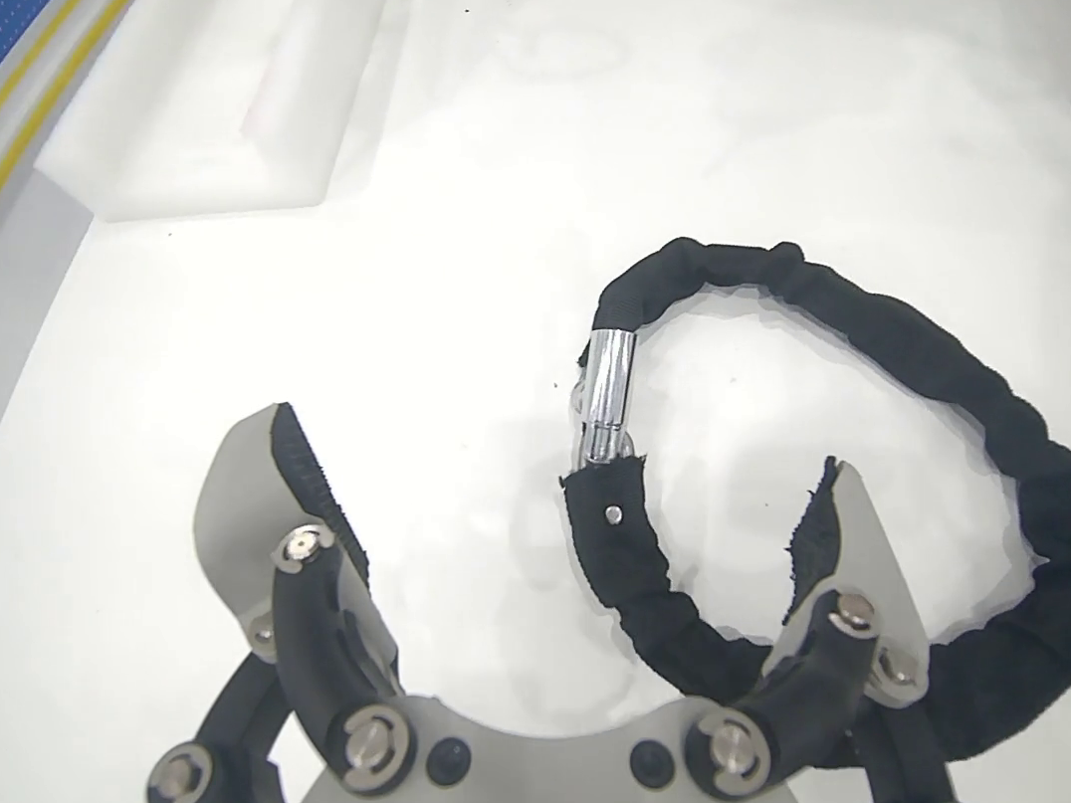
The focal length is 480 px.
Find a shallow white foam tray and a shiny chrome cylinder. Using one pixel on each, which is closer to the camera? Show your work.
Shallow white foam tray: at (217, 100), depth ≈ 29.1 cm
Shiny chrome cylinder: at (610, 351), depth ≈ 18.1 cm
Depths: 18.1 < 29.1
Closer: shiny chrome cylinder
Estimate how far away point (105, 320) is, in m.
0.257
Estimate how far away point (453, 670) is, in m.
0.180
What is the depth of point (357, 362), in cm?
23.0
